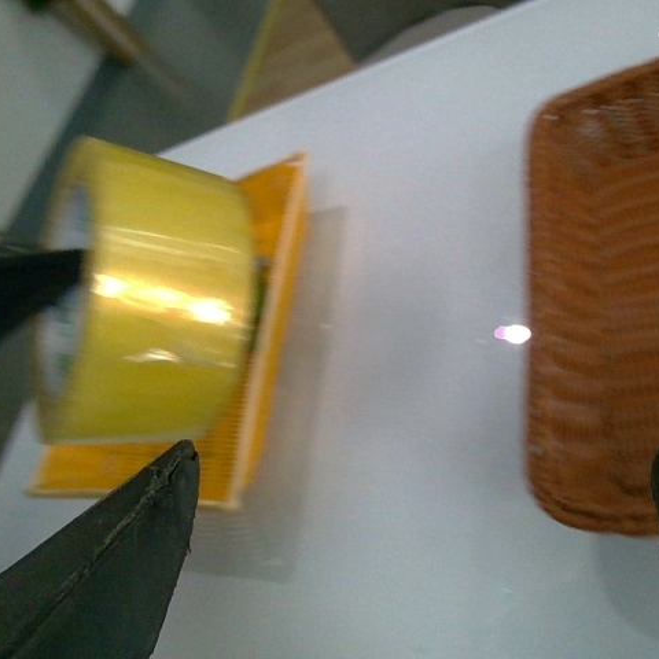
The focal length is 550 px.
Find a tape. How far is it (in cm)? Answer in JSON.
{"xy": [140, 350], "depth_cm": 15.9}
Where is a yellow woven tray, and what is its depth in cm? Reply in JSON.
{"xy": [88, 470], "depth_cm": 59.4}
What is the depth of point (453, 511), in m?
0.400
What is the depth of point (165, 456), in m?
0.091
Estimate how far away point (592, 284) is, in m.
0.407
